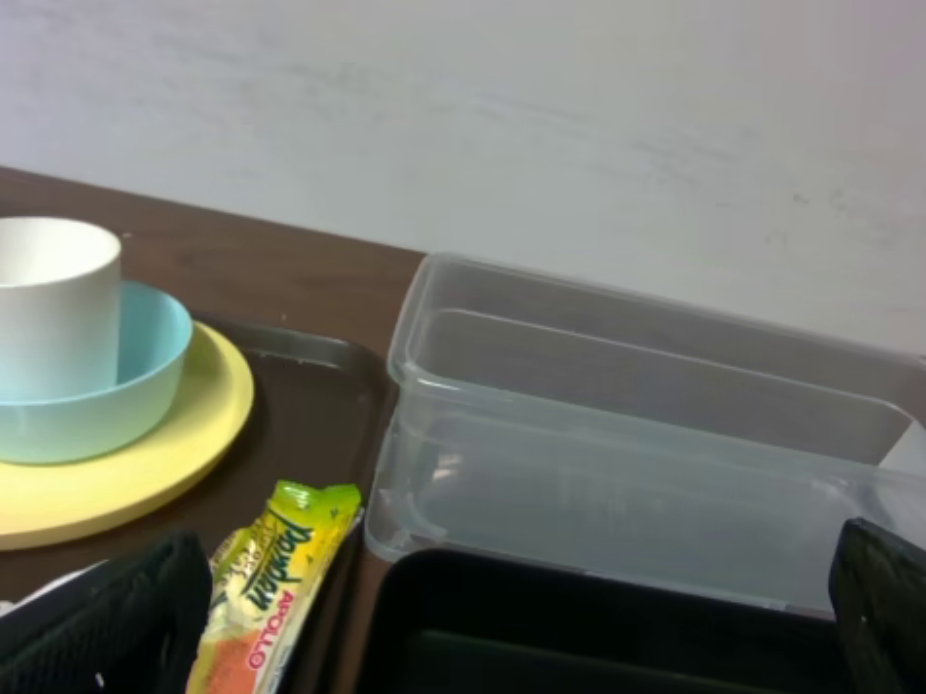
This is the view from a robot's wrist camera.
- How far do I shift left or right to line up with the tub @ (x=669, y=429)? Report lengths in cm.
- 6.4 cm right.
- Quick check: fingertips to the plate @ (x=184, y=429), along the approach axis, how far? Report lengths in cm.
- Roughly 20.6 cm.
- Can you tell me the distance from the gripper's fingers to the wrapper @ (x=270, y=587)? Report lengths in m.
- Close to 0.182 m.
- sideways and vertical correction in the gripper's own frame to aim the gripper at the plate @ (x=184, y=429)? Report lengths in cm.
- It's 16.9 cm left and 10.2 cm down.
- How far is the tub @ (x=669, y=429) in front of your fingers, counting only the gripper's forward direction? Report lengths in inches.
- Something like 5.8 in.
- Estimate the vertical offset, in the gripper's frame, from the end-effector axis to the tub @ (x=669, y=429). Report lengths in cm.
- It's 6.4 cm down.
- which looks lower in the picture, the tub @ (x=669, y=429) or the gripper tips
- The gripper tips are lower in the picture.
